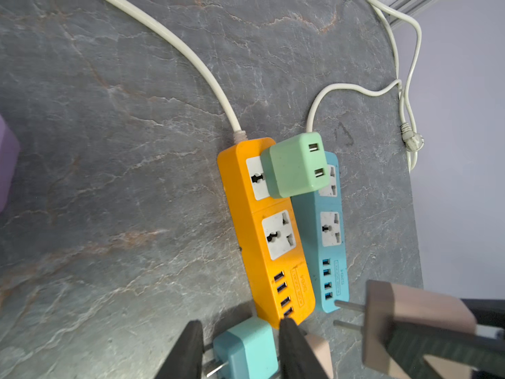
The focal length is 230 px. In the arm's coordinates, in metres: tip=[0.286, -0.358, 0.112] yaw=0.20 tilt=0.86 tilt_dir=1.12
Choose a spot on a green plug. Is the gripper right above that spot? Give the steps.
Green plug: at (293, 161)
Spot straight below the gripper: (159, 295)
Error right in the picture ≈ 0.072 m
Error up in the picture ≈ 0.092 m
Picture right, in the arm's axes = (cos(yaw), sin(yaw)) = (cos(0.20), sin(0.20)) = (0.980, 0.199)
Picture up, in the arm's axes = (-sin(yaw), cos(yaw)) = (-0.199, 0.980)
Move = error right × picture right + error up × picture up = 0.072 × (0.980, 0.199) + 0.092 × (-0.199, 0.980) = (0.052, 0.104) m
New position = tip + move = (0.286, -0.358) + (0.052, 0.104) = (0.338, -0.254) m
Distance to move = √(0.052² + 0.104²) = 0.116 m
Lined up (within 0.02 m)? 0.116 ≥ 0.02, so no
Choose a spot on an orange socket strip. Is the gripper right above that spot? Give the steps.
Orange socket strip: at (279, 278)
Spot straight below the gripper: (159, 295)
Error right in the picture ≈ 0.093 m
Error up in the picture ≈ 0.009 m
Picture right, in the arm's axes = (cos(yaw), sin(yaw)) = (cos(0.20), sin(0.20)) = (0.980, 0.199)
Picture up, in the arm's axes = (-sin(yaw), cos(yaw)) = (-0.199, 0.980)
Move = error right × picture right + error up × picture up = 0.093 × (0.980, 0.199) + 0.009 × (-0.199, 0.980) = (0.089, 0.027) m
New position = tip + move = (0.286, -0.358) + (0.089, 0.027) = (0.375, -0.331) m
Distance to move = √(0.089² + 0.027²) = 0.093 m
Lined up (within 0.02 m)? 0.093 ≥ 0.02, so no
